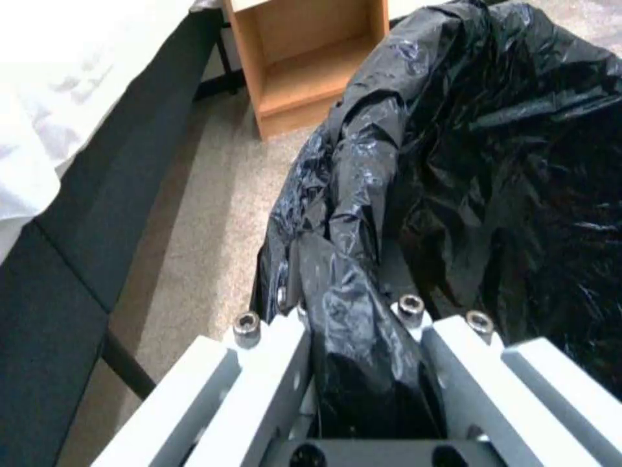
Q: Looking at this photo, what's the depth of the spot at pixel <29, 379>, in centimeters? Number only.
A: 27.6
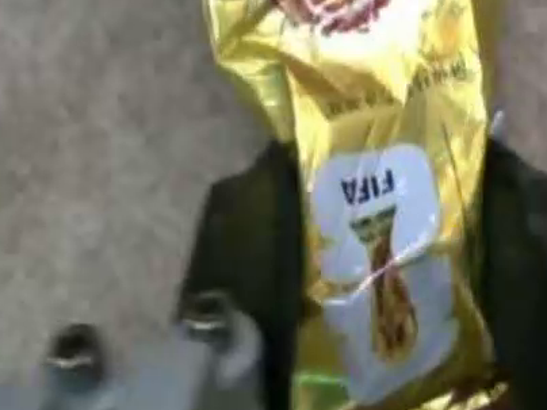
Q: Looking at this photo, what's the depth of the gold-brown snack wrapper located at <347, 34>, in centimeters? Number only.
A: 10.6
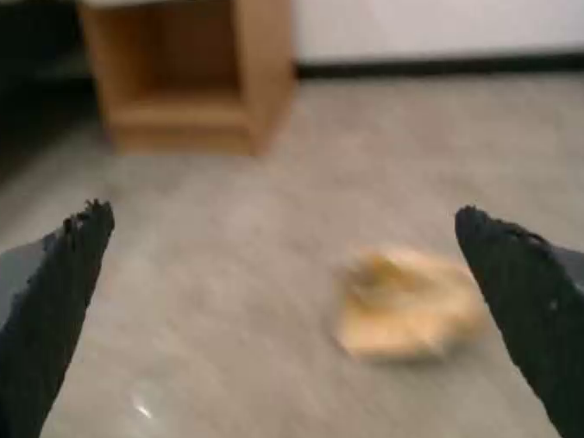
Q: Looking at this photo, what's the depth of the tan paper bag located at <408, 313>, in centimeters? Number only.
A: 51.0
